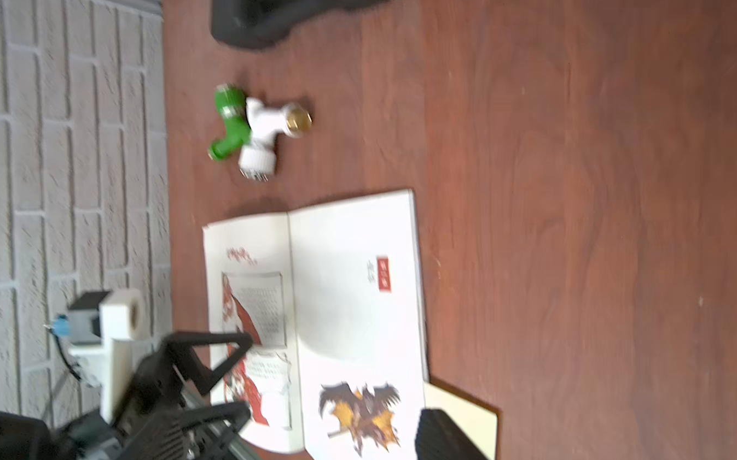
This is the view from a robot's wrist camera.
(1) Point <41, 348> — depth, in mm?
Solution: It's about 585 mm away.
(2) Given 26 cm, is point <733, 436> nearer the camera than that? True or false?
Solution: True
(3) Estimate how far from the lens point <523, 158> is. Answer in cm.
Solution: I'd estimate 23.2 cm.
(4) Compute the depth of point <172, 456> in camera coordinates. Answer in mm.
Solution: It's about 84 mm away.
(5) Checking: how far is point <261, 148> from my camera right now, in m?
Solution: Around 0.385 m.
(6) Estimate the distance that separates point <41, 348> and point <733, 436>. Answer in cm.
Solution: Roughly 86.1 cm in a straight line.
